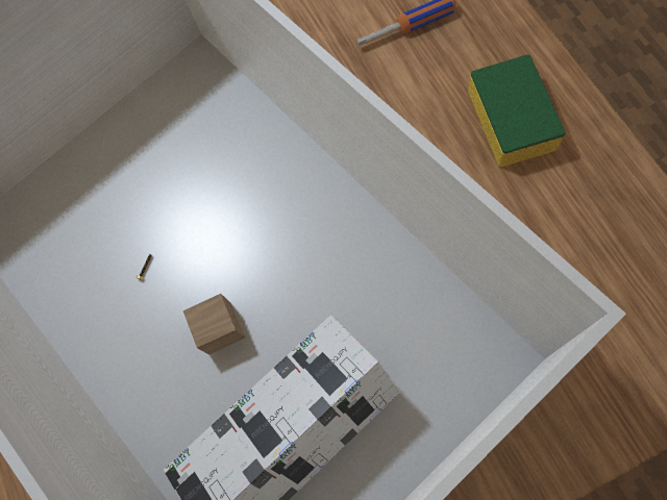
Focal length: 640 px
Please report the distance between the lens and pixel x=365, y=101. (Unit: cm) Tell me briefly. Maybe 53.8 centimeters.
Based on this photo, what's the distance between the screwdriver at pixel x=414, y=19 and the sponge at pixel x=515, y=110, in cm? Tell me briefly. ~18.0 centimeters
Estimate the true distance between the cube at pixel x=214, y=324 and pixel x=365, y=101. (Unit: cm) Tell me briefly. Around 28.3 centimeters.
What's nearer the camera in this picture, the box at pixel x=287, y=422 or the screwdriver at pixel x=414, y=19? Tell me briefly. The box is the nearer one.
